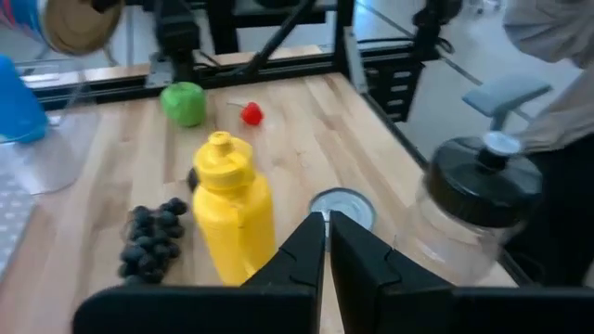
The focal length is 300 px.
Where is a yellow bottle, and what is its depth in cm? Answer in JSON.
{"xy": [230, 204], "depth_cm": 25.0}
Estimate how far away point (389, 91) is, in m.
0.809
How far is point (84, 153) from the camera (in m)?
0.513
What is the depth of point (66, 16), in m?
0.222
